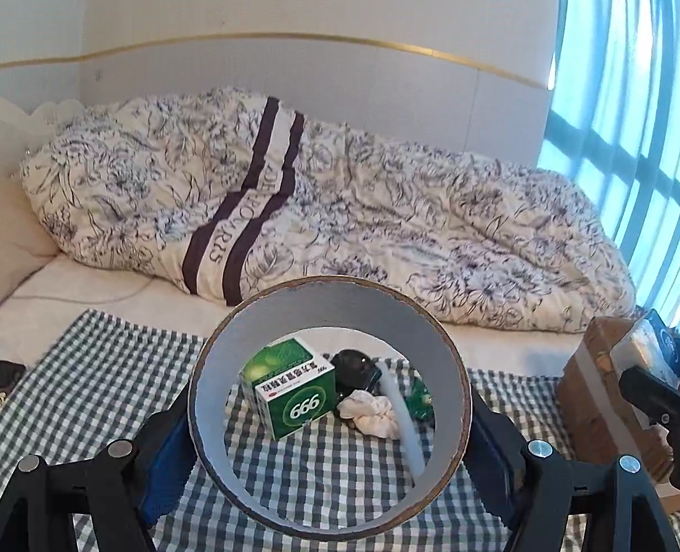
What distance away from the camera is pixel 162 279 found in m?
0.66

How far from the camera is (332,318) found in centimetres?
11.9

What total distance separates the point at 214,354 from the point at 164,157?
85.6cm

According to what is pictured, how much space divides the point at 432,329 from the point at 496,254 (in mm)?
686

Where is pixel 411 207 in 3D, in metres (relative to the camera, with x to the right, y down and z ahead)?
(0.178, -0.172, 0.849)

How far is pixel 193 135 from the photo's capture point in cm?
79.4

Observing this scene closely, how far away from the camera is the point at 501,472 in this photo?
0.07 metres

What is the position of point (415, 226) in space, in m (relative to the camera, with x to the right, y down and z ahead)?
(0.180, -0.118, 0.811)

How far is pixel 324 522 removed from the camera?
0.949ft

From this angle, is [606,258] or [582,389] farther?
[606,258]

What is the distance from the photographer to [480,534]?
0.912 feet

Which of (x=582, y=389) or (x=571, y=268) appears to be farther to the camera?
(x=571, y=268)

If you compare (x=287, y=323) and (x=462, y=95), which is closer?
(x=287, y=323)

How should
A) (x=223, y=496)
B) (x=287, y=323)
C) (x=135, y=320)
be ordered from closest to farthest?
(x=287, y=323) < (x=223, y=496) < (x=135, y=320)

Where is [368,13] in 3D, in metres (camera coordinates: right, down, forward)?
(0.113, -0.968, 1.015)

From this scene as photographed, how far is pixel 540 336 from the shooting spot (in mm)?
614

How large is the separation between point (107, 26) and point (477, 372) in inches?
73.70

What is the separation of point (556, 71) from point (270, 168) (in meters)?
1.28

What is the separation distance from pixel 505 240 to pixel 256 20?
1.16 m

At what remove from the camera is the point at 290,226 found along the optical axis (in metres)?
0.74

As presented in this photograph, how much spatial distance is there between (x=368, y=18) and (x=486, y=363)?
47.38 inches

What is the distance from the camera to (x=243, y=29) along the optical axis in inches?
41.50

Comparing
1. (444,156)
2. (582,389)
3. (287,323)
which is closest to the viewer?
(287,323)
